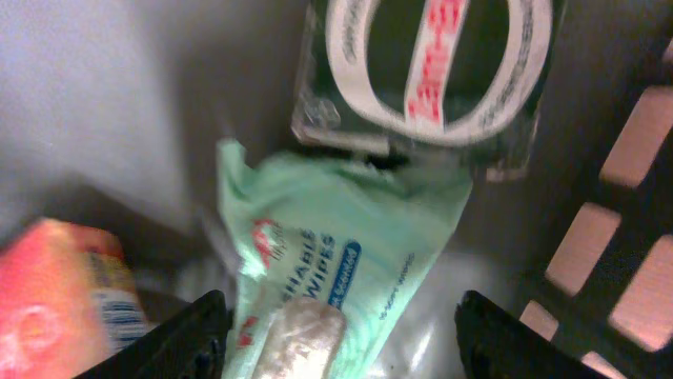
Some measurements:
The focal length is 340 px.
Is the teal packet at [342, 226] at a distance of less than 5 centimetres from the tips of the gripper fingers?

yep

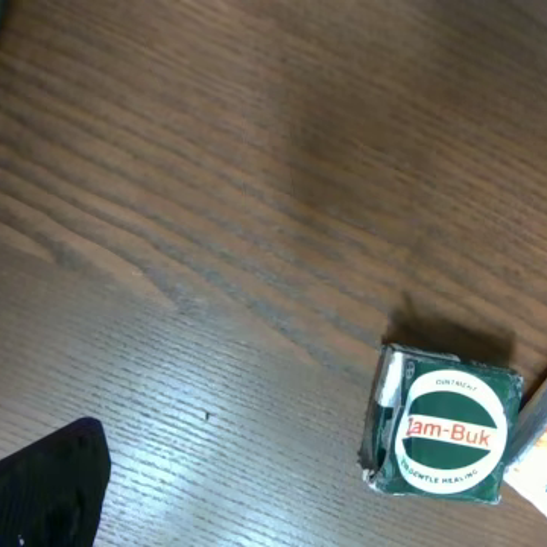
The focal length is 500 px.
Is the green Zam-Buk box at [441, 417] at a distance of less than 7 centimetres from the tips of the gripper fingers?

nope

